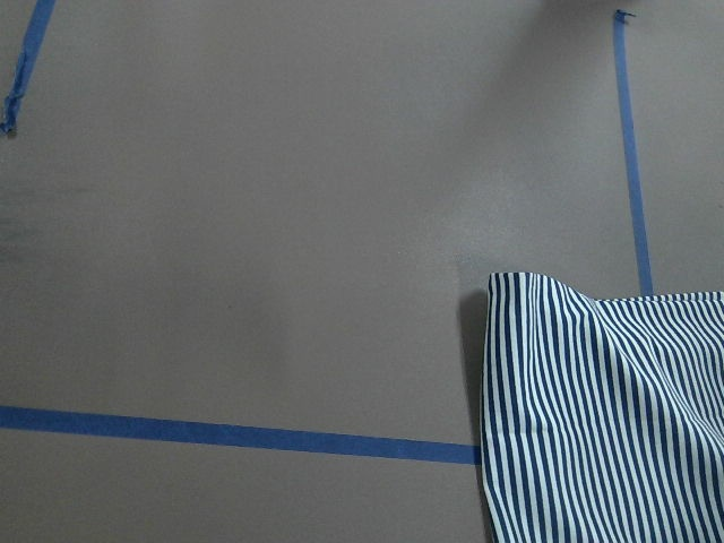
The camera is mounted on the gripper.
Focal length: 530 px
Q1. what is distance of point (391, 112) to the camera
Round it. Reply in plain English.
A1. 34 cm or so.

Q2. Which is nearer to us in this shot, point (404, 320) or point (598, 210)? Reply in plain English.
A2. That would be point (404, 320).

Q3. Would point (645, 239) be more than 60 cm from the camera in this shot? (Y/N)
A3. N

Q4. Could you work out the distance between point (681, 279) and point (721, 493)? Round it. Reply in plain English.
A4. Close to 13 cm.

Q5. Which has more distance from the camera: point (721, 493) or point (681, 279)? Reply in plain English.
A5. That's point (681, 279).

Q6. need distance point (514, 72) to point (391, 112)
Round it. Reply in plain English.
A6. That's roughly 10 cm.

